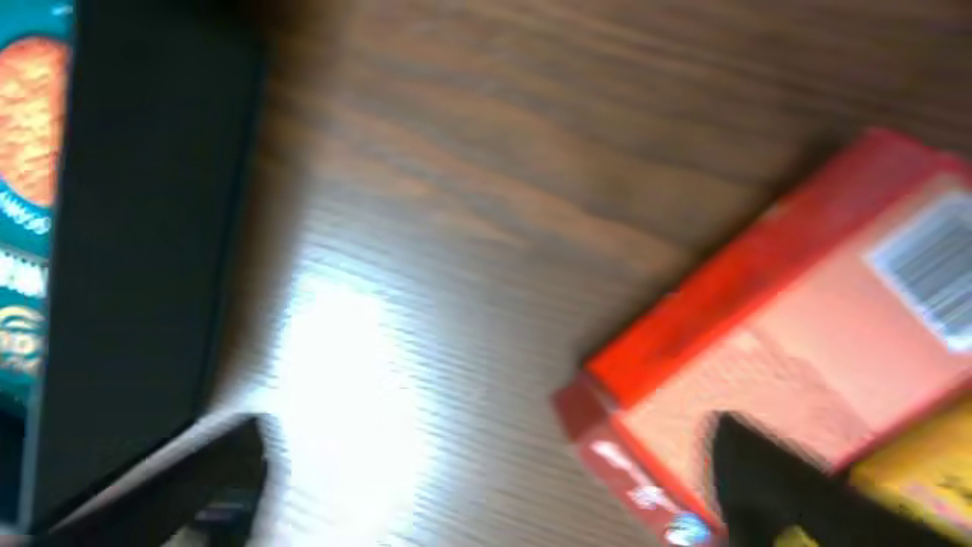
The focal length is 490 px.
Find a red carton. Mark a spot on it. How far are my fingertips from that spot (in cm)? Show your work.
Where the fingertips would meet: pixel (480, 452), depth ≈ 9.5 cm
Red carton: pixel (792, 350), depth ≈ 15.0 cm
Ahead = object depth - fingertip depth = 15.0 - 9.5 = 5.5 cm
Right of the fingertips ≈ 9.6 cm
Down from the fingertips ≈ -1.1 cm
Total distance = √(ahead² + right² + down²) = √(5.5² + 9.6² + (-1.1)²) = 11.1 cm
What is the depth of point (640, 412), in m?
0.162
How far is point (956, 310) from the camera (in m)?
0.141
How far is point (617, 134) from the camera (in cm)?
18.1
